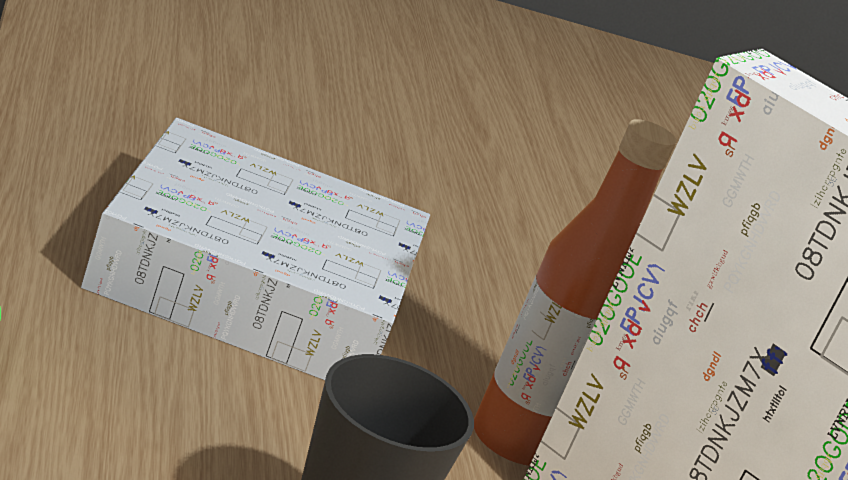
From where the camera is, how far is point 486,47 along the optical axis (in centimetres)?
170.6

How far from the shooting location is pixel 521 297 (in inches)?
49.92

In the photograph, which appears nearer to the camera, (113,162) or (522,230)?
(113,162)

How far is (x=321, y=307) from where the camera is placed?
1057 mm

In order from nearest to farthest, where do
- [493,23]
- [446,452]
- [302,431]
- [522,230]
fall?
[446,452], [302,431], [522,230], [493,23]

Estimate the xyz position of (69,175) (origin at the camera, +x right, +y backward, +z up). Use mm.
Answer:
(-252, -1196, 46)

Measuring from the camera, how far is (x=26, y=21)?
4.568ft

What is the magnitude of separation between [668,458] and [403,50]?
0.740 m

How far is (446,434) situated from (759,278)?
19.0 cm

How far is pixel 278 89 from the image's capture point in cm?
144.5

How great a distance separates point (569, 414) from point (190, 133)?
35.6cm

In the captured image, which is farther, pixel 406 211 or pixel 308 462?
pixel 406 211

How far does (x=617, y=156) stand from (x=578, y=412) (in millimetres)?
154

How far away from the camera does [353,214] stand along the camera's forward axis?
1162 mm

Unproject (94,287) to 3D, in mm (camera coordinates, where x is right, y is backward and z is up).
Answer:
(-211, -1074, -30)

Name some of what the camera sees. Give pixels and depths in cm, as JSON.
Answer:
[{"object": "box", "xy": [255, 251], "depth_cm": 107.2}]

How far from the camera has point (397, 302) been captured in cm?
107.7

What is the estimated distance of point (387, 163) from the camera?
1391 millimetres
